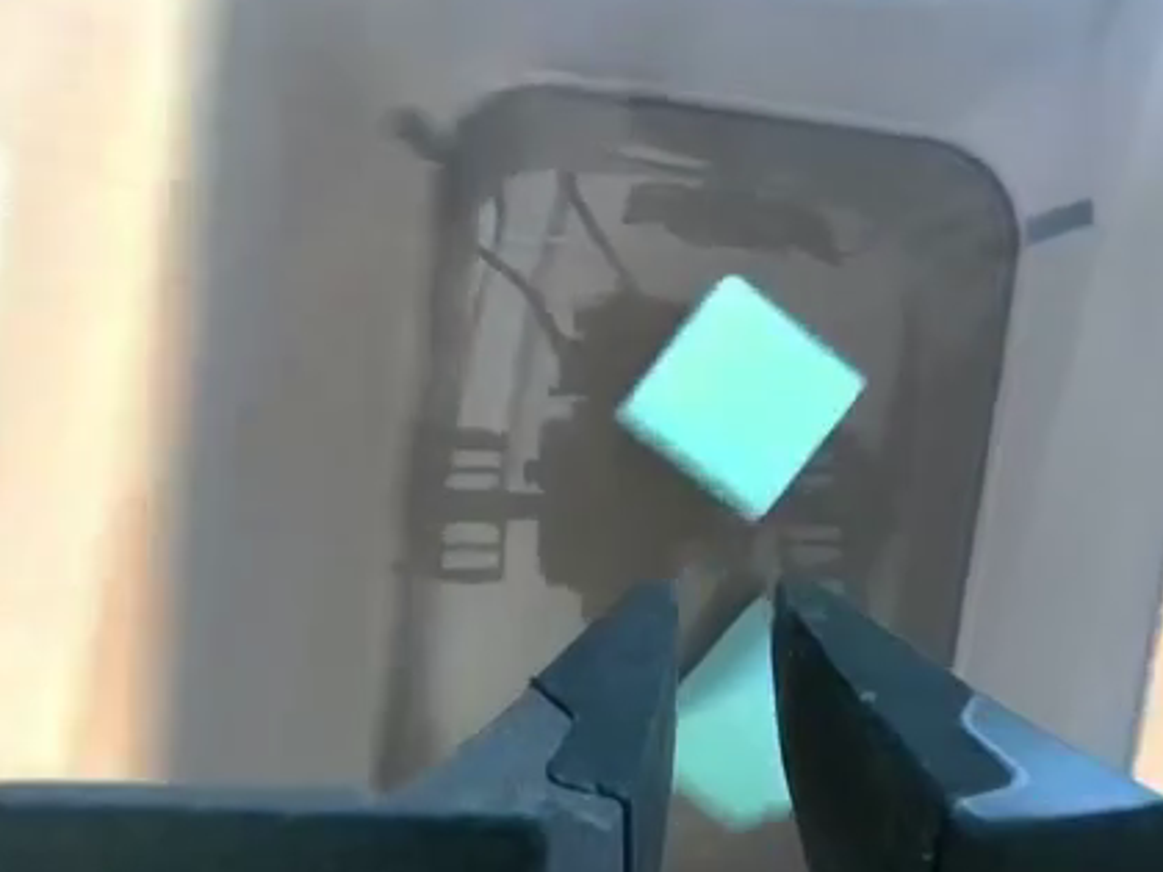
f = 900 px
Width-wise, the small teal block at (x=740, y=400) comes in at 3 centimeters.
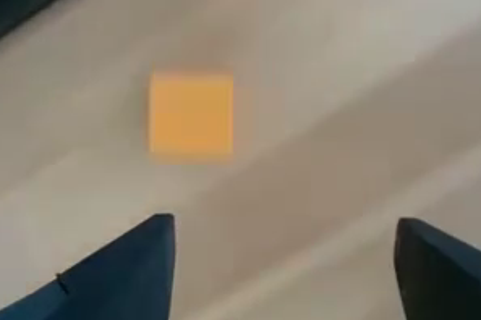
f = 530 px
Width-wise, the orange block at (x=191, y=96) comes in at 3 centimeters.
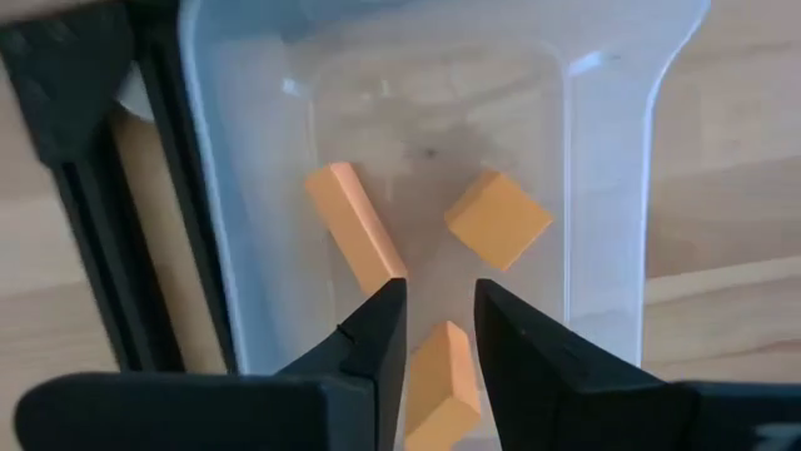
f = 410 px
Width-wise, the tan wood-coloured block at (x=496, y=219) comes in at 3 centimeters.
